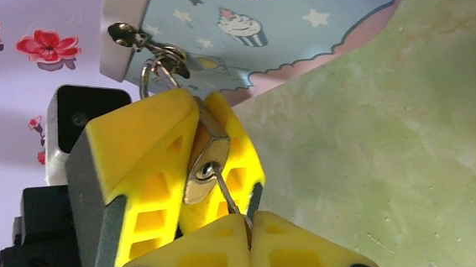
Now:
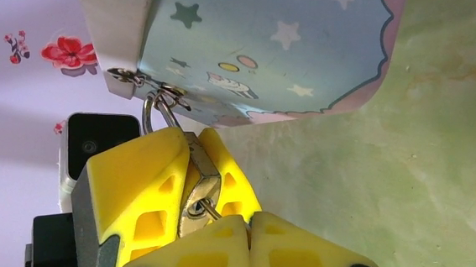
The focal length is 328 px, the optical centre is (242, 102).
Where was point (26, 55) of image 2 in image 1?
[0, 48]
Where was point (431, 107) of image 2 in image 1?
[423, 61]
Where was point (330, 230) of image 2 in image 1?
[324, 194]
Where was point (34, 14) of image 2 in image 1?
[10, 6]
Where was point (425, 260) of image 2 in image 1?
[418, 203]
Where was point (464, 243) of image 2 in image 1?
[455, 178]
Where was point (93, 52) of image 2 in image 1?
[72, 47]
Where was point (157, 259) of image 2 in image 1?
on the gripper
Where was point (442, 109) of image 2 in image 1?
[433, 61]
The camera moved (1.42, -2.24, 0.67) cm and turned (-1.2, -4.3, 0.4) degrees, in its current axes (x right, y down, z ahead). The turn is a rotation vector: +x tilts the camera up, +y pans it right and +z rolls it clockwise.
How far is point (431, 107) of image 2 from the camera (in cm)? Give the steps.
In image 1: (423, 61)
Lens distortion: small
Without the rotation = (423, 61) rotated by (1.2, 4.3, -0.4) degrees = (457, 51)
Shift in y = 51 - 107 = -56 px
Pixels from centre = 51 - 102 = -51 px
Depth = (focal length · move down - pixels from centre · move ahead) / shift = (328 · (-2.24) - (-51) · 0.67) / (-56) = (-734.72 - (-34.17)) / (-56) = -700.55 / (-56) = 12.5 cm
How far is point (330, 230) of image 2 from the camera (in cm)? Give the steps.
In image 1: (324, 194)
Lens distortion: small
Without the rotation = (324, 194) rotated by (1.2, 4.3, -0.4) degrees = (351, 188)
Shift in y = 188 - 230 = -42 px
Pixels from centre = 188 - 102 = 86 px
Depth = (focal length · move down - pixels from centre · move ahead) / shift = (328 · (-2.24) - 86 · 0.67) / (-42) = (-734.72 - 57.62) / (-42) = -792.34 / (-42) = 18.9 cm
